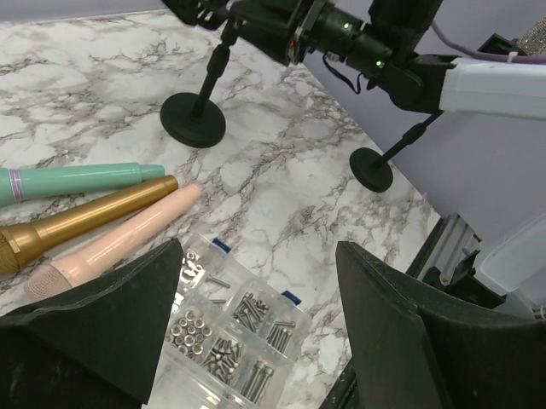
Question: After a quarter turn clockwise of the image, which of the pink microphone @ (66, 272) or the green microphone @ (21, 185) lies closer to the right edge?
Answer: the green microphone

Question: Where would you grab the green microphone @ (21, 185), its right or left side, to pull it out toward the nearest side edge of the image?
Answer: left

